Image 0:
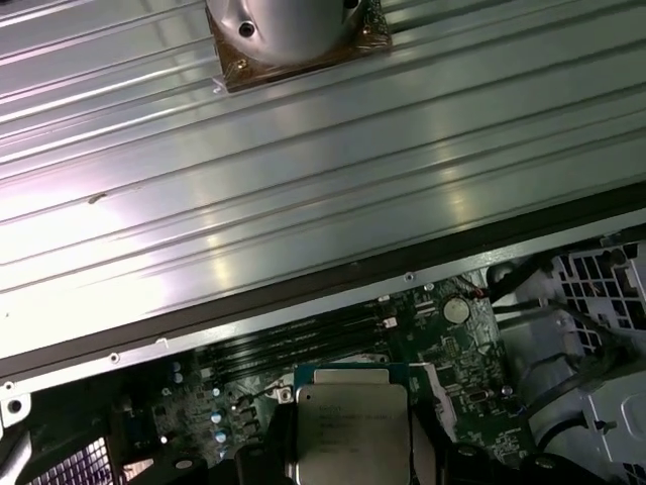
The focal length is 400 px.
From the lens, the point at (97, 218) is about 373 millimetres away.
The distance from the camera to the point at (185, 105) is 379 millimetres.
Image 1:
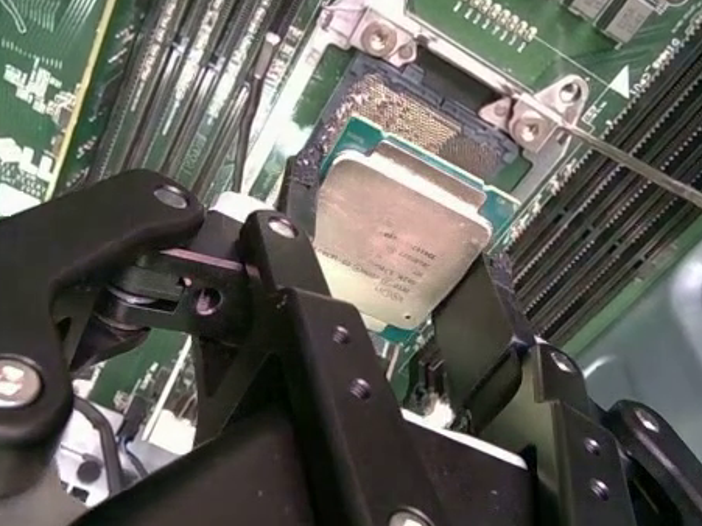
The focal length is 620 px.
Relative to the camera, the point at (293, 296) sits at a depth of 91 millimetres.
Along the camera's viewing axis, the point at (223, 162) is 177 millimetres out.
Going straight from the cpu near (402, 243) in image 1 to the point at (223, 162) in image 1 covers 62 millimetres.
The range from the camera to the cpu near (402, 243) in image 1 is 148 millimetres.
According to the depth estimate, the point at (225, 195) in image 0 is 370 millimetres from the camera.
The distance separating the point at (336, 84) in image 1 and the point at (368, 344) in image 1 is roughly 96 millimetres.
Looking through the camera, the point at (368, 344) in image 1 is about 89 millimetres away.
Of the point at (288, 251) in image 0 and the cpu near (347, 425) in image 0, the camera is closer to the cpu near (347, 425) in image 0.
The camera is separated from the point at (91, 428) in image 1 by 269 millimetres.
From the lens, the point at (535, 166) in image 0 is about 363 millimetres away.
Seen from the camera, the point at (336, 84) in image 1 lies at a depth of 164 millimetres.
